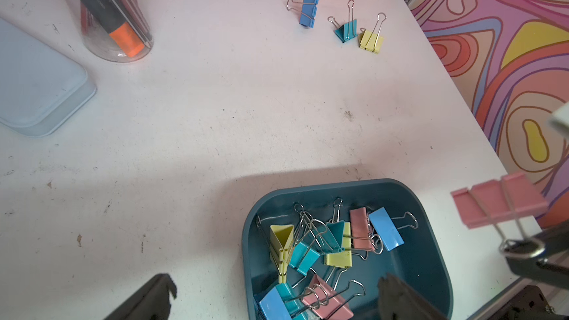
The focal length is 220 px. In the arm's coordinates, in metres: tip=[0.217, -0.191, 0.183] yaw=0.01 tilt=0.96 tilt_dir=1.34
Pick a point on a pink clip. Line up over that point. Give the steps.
Pink clip: pixel (499, 200)
Spot straight below the gripper: (221, 281)
Error right in the picture ≈ 0.203 m
Error up in the picture ≈ 0.058 m
Picture right, in the arm's axes = (cos(yaw), sin(yaw)) = (cos(0.01), sin(0.01)) = (1.000, 0.010)
Picture up, in the arm's axes = (-sin(yaw), cos(yaw)) = (-0.010, 1.000)
Move = error right × picture right + error up × picture up = 0.203 × (1.000, 0.010) + 0.058 × (-0.010, 1.000) = (0.202, 0.060) m
Target = tip + move = (0.217, -0.191) + (0.202, 0.060) = (0.419, -0.131) m
Distance to move = √(0.202² + 0.060²) = 0.211 m
Lined up before the move (within 0.02 m)? 0.211 ≥ 0.02, so no
